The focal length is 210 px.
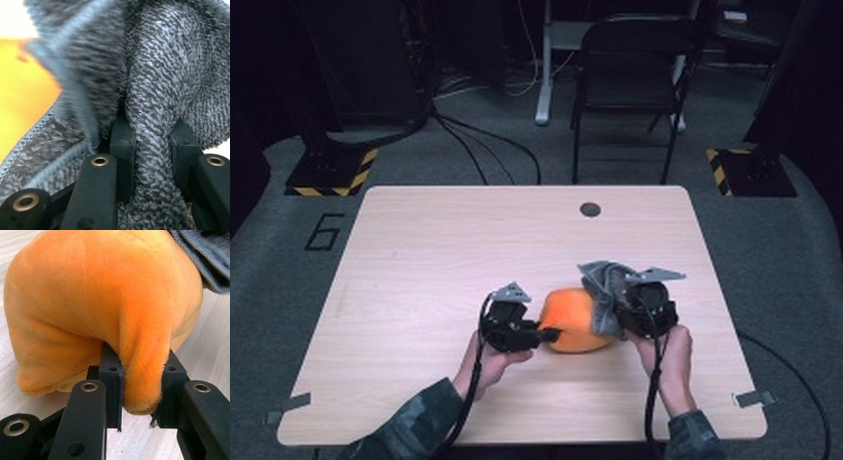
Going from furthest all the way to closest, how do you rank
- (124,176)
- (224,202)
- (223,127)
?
(223,127) → (124,176) → (224,202)

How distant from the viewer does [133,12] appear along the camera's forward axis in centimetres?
9.0

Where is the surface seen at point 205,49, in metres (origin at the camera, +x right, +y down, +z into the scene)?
(0.041, -0.030, 0.092)

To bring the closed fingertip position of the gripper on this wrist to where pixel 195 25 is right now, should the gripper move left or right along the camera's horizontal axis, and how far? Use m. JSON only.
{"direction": "right", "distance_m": 0.020}

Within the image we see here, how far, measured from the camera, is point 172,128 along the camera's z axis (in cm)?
8.6

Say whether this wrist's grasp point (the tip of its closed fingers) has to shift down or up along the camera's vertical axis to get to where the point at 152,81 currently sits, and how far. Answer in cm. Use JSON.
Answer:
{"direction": "up", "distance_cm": 2.0}

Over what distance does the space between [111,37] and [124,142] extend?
42 mm

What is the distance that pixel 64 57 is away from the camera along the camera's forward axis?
7.9 cm

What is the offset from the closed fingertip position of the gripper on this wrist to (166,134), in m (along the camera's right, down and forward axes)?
(0.005, 0.001, -0.030)

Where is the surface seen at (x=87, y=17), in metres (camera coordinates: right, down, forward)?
(-0.010, -0.037, 0.079)

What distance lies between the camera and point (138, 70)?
0.279 feet

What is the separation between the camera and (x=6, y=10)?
0.30 meters

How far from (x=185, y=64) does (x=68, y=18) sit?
50mm

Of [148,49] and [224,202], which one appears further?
[148,49]

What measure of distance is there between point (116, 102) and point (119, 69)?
0.047 feet

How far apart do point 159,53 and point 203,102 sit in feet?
0.11

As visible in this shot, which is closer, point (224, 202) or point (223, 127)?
point (224, 202)

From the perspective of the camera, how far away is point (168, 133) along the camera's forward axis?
3.26 inches

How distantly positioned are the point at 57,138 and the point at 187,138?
54mm

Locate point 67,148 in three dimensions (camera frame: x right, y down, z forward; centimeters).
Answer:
(-2.1, 1.5, 9.4)

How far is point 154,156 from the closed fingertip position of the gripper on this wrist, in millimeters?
35

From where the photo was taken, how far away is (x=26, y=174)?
94 millimetres

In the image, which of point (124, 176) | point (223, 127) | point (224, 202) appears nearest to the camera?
point (224, 202)

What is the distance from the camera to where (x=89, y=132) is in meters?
0.09

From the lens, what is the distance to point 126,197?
7.5cm

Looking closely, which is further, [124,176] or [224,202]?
[124,176]
